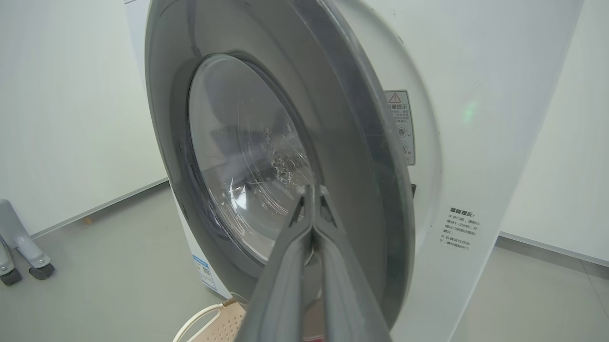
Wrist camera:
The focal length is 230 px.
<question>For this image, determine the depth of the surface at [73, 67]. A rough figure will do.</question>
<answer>Depth: 0.79 meters.</answer>
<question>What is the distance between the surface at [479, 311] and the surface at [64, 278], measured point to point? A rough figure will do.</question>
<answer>It's about 1.28 meters.</answer>
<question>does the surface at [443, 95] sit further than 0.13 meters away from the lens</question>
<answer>yep</answer>
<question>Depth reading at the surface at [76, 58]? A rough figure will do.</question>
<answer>0.78 meters or so.</answer>
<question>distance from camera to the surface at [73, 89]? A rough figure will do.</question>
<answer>0.81 meters or so.</answer>
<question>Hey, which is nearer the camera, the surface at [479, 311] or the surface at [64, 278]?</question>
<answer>It's the surface at [479, 311].</answer>
